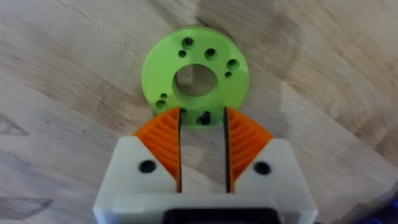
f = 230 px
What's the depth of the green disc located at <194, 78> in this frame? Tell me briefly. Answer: Maybe 8.0 inches.
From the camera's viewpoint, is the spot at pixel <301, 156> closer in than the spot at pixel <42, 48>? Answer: No.
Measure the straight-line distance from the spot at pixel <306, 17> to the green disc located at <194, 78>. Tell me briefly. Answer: Roughly 4.1 inches in a straight line.
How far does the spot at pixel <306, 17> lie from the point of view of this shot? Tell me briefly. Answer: 7.2 inches, roughly.
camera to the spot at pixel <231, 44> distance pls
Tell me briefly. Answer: Around 6.8 inches.
